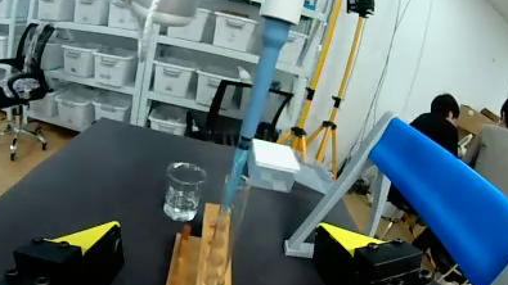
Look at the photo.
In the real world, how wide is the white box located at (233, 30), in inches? About 9.9 inches, judging by the image.
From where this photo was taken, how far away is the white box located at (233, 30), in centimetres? 173.6 centimetres or so.
